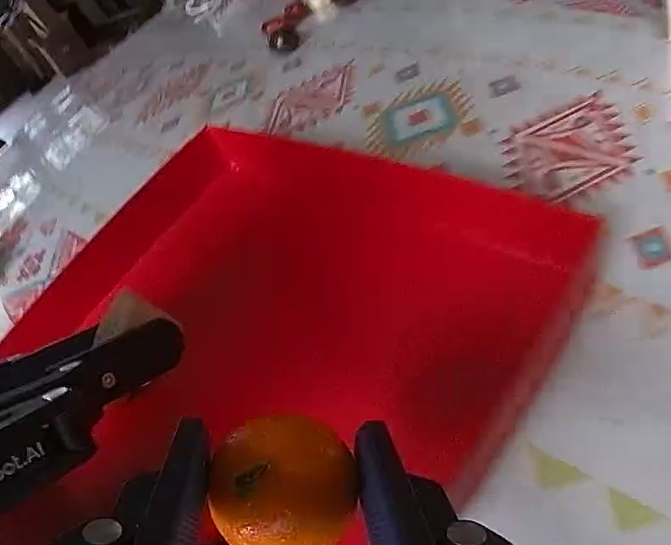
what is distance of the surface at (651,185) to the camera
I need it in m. 0.202 meters
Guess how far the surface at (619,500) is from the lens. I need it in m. 0.133 meters
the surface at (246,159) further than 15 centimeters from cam yes
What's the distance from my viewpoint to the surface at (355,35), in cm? 39.4 centimeters
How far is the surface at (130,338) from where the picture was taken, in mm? 162 millimeters
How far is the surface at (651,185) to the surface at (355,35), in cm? 27.5 centimeters
